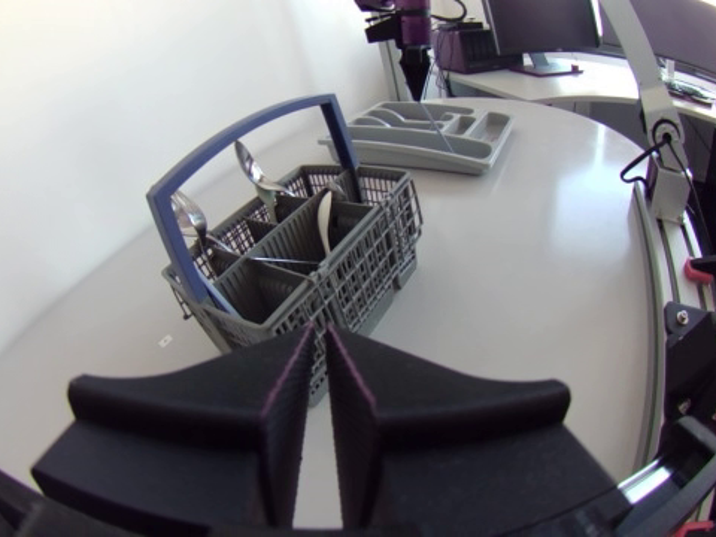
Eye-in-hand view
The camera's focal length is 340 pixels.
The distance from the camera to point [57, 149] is 44.1 cm.
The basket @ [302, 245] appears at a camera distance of 31.1 cm.
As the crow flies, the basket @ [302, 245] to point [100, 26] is 69.3 cm.
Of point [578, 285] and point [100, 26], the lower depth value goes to point [578, 285].
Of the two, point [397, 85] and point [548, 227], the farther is point [397, 85].
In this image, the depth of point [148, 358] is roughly 35.1 cm.
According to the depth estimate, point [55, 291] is 50.0 cm from the camera.
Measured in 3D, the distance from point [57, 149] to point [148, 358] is 49.0 cm.
